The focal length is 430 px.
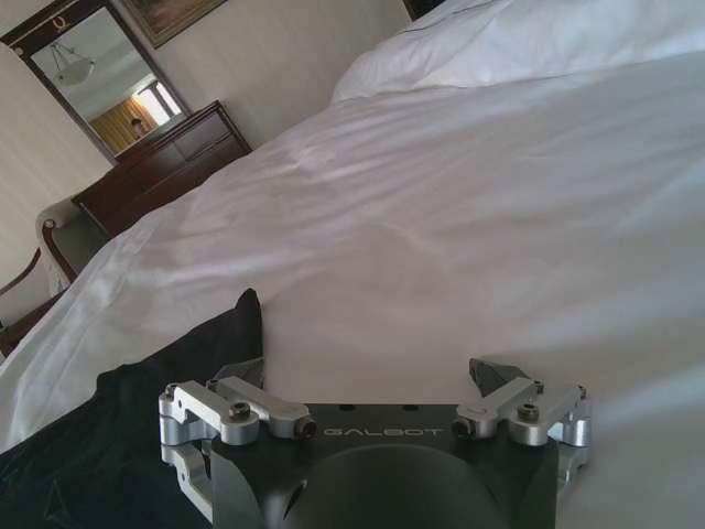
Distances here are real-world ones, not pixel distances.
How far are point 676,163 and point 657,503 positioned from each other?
17.9 cm

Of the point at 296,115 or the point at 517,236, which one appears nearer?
the point at 517,236

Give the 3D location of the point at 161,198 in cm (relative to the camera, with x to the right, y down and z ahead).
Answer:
(-126.7, -47.0, 292.5)

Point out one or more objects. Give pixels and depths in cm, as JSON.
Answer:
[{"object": "shirt", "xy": [144, 386], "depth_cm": 36.4}]

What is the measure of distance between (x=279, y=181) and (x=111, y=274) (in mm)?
405

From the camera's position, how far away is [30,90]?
292.7cm

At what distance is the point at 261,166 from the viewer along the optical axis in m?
1.014

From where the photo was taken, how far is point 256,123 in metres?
3.317

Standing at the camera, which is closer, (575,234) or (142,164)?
(575,234)

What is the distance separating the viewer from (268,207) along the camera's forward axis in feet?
2.133

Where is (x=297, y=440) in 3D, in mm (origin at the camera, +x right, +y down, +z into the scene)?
(-13, 47, 116)

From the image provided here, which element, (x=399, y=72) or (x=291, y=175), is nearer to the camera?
(x=291, y=175)

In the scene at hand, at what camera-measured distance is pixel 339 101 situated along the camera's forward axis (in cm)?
142.0

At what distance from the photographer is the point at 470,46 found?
0.616 metres

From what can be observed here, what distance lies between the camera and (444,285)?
264mm

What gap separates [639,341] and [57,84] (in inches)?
145.62

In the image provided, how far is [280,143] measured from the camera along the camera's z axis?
1237 millimetres

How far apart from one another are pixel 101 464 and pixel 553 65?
0.565m
